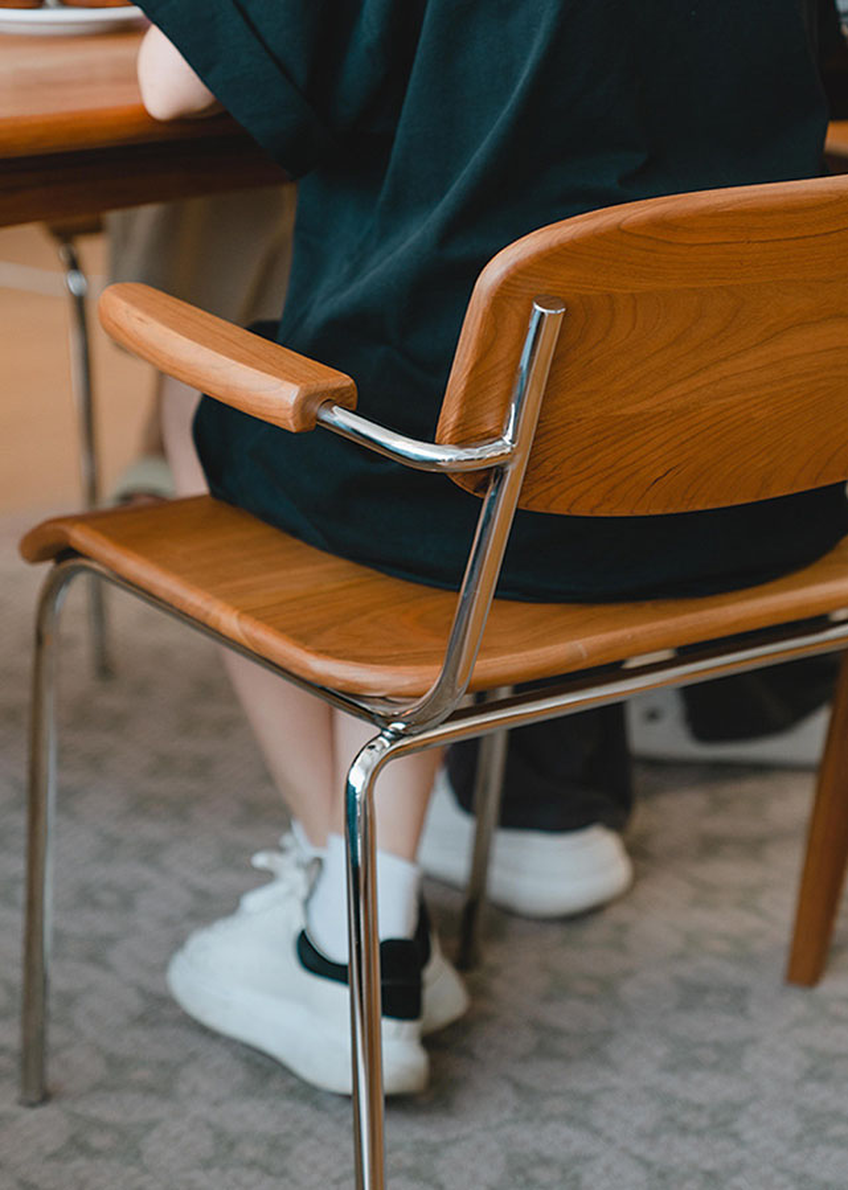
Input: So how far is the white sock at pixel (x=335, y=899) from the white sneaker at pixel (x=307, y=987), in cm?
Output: 9.6 cm.
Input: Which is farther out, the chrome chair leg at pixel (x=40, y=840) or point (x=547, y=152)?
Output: The chrome chair leg at pixel (x=40, y=840).
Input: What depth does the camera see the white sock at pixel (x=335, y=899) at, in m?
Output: 1.750 m.
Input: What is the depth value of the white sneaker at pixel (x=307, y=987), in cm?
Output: 180.1 cm.
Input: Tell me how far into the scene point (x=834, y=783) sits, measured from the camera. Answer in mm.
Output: 1886 mm.
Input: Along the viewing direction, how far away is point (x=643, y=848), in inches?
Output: 85.7 in.
